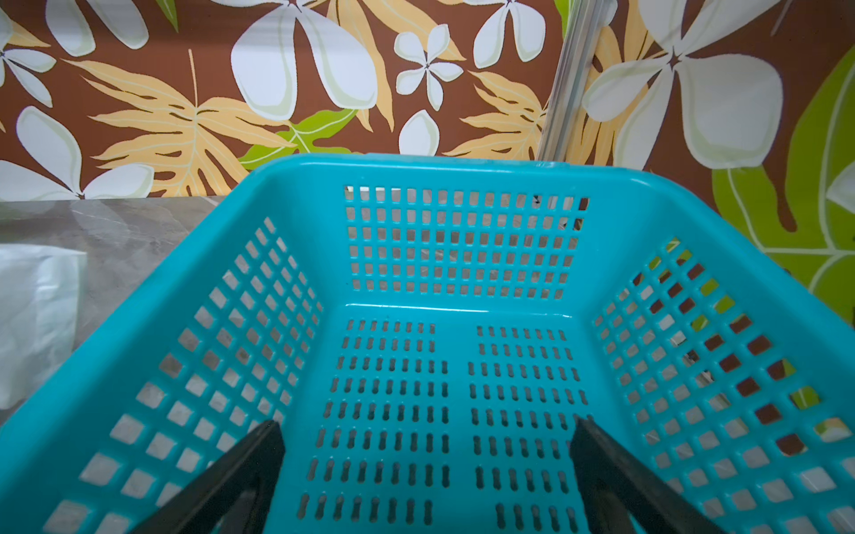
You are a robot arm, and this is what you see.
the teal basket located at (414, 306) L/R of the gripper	Left
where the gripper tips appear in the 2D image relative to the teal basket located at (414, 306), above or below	Below
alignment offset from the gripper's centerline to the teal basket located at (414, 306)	12 millimeters to the left, 58 millimeters down
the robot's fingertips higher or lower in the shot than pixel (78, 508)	Higher
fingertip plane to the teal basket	156 millimeters
